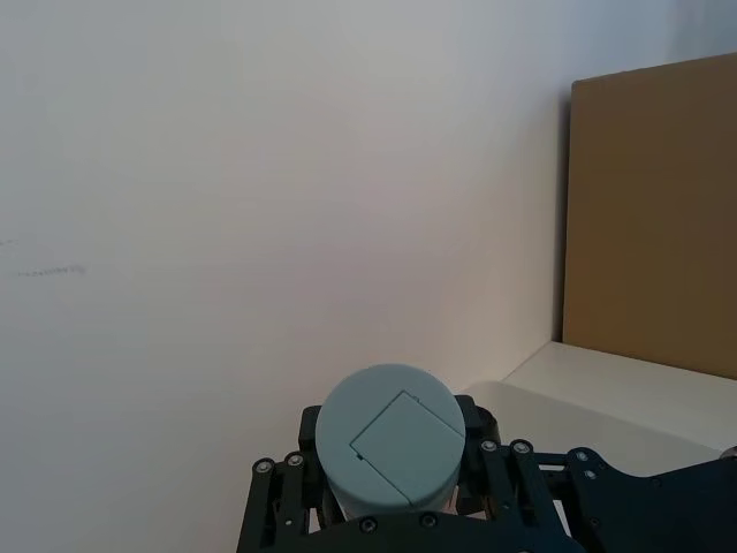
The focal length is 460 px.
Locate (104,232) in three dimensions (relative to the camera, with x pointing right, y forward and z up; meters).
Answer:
(-0.191, 0.323, 0.027)

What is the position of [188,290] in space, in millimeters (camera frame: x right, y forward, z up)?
(-150, 373, -17)

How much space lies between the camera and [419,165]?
569 millimetres

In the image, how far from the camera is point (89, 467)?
33.2 cm

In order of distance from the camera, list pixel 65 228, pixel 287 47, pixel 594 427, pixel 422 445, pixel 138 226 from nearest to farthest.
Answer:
pixel 422 445
pixel 65 228
pixel 138 226
pixel 287 47
pixel 594 427

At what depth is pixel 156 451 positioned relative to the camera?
367 mm

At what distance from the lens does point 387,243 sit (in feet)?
1.784

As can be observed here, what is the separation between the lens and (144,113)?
33.3 centimetres

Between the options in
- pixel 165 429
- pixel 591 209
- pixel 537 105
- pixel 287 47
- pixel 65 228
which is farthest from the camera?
pixel 591 209

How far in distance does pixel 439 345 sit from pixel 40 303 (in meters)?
0.481

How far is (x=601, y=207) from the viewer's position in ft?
2.755

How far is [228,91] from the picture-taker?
37.8 centimetres

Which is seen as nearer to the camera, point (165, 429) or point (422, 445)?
point (422, 445)

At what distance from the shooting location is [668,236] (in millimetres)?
778

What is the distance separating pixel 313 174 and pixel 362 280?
135 millimetres

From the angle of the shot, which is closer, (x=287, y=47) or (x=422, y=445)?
(x=422, y=445)

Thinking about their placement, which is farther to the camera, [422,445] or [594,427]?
[594,427]

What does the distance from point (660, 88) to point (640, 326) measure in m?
0.417

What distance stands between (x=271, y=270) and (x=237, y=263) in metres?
0.036

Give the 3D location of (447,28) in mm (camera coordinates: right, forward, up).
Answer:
(98, 575, 308)

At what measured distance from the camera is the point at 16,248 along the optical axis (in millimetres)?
287

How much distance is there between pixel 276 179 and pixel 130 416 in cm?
23.3

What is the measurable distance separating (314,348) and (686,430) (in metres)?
0.558
